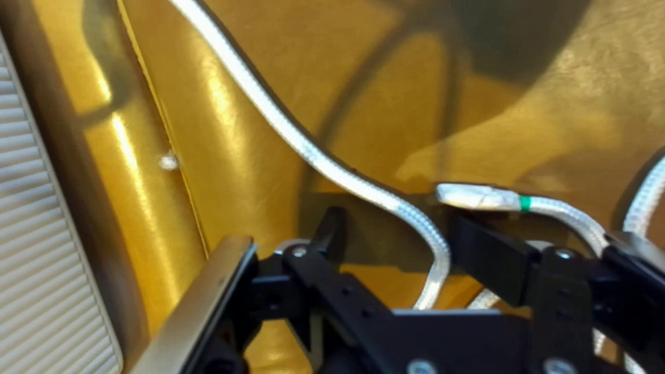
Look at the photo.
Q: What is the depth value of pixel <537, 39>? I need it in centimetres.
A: 12.8cm.
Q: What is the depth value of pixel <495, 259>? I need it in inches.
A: 5.2in.
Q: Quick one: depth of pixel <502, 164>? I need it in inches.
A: 5.6in.
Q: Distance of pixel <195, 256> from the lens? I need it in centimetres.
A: 19.4cm.
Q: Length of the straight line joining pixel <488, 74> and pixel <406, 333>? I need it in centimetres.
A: 9.9cm.
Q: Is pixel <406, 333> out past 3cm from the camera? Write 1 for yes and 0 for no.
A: 1
